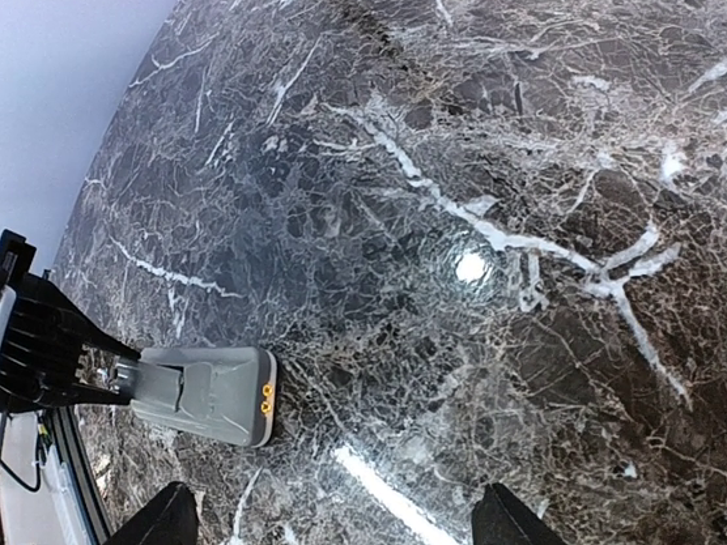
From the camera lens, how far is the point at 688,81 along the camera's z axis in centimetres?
12.4

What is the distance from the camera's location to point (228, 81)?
344 millimetres

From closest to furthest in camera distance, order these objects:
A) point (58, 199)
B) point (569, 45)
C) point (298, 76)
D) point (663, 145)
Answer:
1. point (663, 145)
2. point (569, 45)
3. point (298, 76)
4. point (58, 199)

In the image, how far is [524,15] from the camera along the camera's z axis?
176 mm

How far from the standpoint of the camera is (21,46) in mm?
478

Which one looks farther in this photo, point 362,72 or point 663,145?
point 362,72

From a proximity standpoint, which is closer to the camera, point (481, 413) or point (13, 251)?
point (481, 413)

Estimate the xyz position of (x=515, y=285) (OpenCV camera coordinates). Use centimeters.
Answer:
(5.4, 0.4, 15.2)

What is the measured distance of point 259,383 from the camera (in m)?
0.200

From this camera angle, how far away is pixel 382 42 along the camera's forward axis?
9.12 inches

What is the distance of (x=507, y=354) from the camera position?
14.7 cm

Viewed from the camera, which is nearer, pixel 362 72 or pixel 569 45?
pixel 569 45

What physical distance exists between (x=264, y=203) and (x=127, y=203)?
0.829 ft

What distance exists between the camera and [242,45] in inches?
13.78

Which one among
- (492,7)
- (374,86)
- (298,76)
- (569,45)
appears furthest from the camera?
(298,76)

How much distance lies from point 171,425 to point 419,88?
225mm

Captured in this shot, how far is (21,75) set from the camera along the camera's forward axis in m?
0.496

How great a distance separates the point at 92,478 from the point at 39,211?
0.489 meters

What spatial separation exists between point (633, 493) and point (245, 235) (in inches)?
9.24

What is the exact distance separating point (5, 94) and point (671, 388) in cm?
80.2

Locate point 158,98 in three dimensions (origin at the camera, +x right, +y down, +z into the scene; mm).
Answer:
(-235, -204, 457)

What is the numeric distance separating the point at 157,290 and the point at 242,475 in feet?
0.568

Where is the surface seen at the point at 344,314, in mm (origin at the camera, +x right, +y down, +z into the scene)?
(-8, 18, 197)
